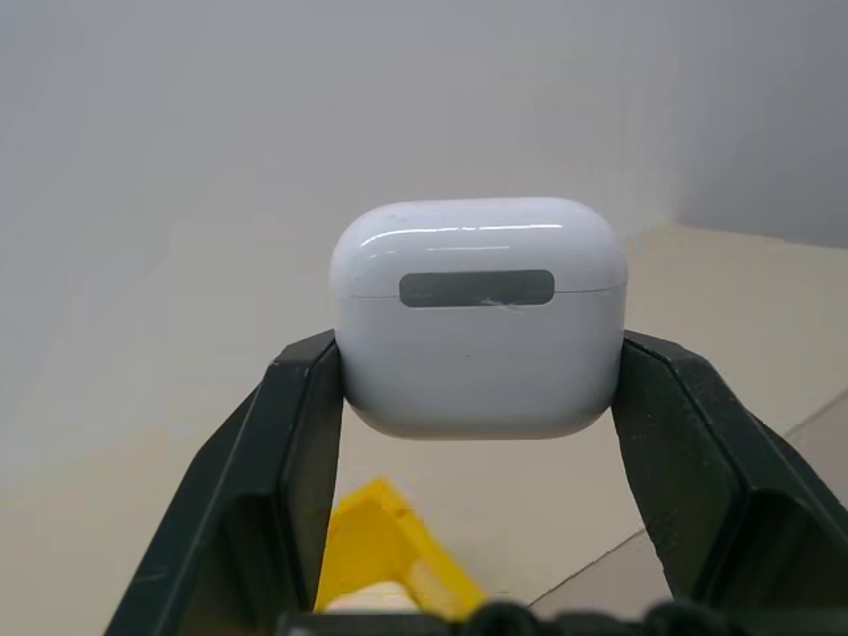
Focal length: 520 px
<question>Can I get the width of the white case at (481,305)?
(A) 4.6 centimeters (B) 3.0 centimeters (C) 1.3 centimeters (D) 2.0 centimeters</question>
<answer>A</answer>
